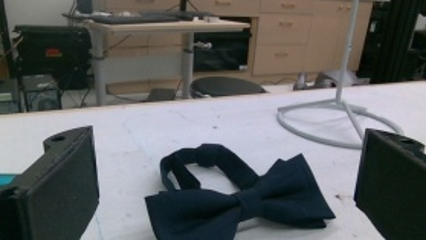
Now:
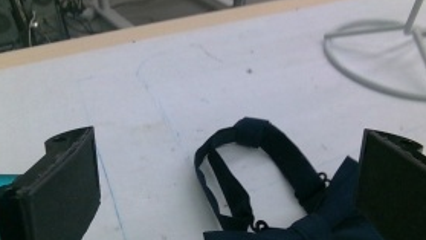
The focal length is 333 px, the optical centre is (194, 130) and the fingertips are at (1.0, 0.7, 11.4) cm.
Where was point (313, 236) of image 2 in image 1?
[246, 199]
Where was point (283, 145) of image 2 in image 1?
[233, 161]
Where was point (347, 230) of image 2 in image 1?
[275, 200]
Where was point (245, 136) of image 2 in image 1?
[203, 156]
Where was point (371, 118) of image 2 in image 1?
[310, 156]
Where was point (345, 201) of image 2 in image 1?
[274, 181]
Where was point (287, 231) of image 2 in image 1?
[226, 195]
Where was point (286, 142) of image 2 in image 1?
[235, 159]
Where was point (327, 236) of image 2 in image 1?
[257, 201]
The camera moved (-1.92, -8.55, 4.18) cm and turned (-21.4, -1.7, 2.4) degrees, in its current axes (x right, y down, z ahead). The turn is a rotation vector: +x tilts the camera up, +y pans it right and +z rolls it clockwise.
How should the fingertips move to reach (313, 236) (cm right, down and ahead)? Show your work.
Match in image 1: (246, 199)
Lens distortion: small
Without the rotation = (246, 199) rotated by (21.4, 1.7, -2.4) degrees = (256, 71)
Shift in y = 71 − 236 = -165 px
Pixels from centre = 71 − 130 = -59 px
Depth = (focal length × move down − pixels from centre × move ahead) ÷ shift = (333 × (-8.55) − (-59) × 4.18) ÷ (-165) = (-2847.15 − (-246.62)) ÷ (-165) = -2600.53 ÷ (-165) = 15.8 cm
Right of the camera = (x − centre x) × depth ÷ focal length = (313 − 194) × 15.8 ÷ 333 = 5.6 cm
Down from the camera = (y − centre y) × depth ÷ focal length = (236 − 130) × 15.8 ÷ 333 = 5.0 cm
Offset = (right, down, depth) − fingertips = (5.6, 5.0, 15.8) − (1.0, 0.7, 11.4) = (4.6, 4.3, 4.4) cm
Between the fingers? no
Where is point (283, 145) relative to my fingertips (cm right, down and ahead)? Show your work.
Match in image 1: (233, 161)
Lens distortion: small
Without the rotation = (233, 161) rotated by (21.4, 1.7, -2.4) degrees = (243, 32)
Shift in y = 32 − 145 = -113 px
Pixels from centre = 32 − 130 = -98 px
Depth = (focal length × move down − pixels from centre × move ahead) ÷ shift = (333 × (-8.55) − (-98) × 4.18) ÷ (-113) = (-2847.15 − (-409.64)) ÷ (-113) = -2437.51 ÷ (-113) = 21.6 cm
Right of the camera = (x − centre x) × depth ÷ focal length = (283 − 194) × 21.6 ÷ 333 = 5.8 cm
Down from the camera = (y − centre y) × depth ÷ focal length = (145 − 130) × 21.6 ÷ 333 = 1.0 cm
Offset = (right, down, depth) − fingertips = (5.8, 1.0, 21.6) − (1.0, 0.7, 11.4) = (4.8, 0.3, 10.2) cm
Between the fingers? no
